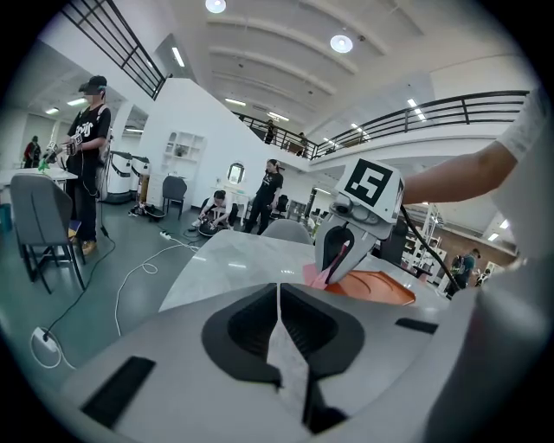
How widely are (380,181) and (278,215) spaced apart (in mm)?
6006

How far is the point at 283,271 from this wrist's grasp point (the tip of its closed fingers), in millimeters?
263

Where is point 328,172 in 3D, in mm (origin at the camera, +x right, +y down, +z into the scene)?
(1961, -1875, 4615)

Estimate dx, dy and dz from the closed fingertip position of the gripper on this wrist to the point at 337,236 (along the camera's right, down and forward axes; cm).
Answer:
(9.9, -2.7, 11.1)

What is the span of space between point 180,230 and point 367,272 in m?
2.367

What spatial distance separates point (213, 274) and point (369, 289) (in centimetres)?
33.9

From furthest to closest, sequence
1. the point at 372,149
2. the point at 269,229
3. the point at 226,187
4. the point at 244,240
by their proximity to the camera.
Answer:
the point at 226,187
the point at 372,149
the point at 269,229
the point at 244,240

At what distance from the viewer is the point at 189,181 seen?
2745 mm

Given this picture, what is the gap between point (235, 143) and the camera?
9.941 feet

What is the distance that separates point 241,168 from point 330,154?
9.290ft

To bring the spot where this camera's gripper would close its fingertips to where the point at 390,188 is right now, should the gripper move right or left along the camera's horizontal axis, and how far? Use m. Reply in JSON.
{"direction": "right", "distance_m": 0.129}

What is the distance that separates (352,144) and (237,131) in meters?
3.435

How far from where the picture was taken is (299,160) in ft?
16.538

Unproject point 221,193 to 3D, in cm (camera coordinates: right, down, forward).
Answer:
(-95.4, -48.8, 211.5)

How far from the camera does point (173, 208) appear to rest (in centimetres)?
268.8

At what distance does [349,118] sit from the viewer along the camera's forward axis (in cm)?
465.4

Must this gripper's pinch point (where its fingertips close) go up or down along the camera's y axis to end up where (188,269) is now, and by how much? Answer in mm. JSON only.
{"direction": "down", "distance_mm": 48}

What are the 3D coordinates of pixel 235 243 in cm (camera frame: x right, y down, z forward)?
(-14.4, 7.5, 43.6)

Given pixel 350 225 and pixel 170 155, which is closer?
pixel 350 225

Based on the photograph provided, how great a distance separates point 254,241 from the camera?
504 millimetres

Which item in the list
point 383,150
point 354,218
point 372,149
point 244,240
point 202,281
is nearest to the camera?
point 354,218

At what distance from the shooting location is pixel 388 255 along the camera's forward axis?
1079 mm

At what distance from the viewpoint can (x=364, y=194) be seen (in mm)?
154

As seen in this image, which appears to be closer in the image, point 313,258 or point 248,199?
point 313,258

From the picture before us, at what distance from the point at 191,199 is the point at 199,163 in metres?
0.957

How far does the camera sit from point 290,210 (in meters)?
6.161

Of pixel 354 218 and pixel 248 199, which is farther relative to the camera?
pixel 248 199
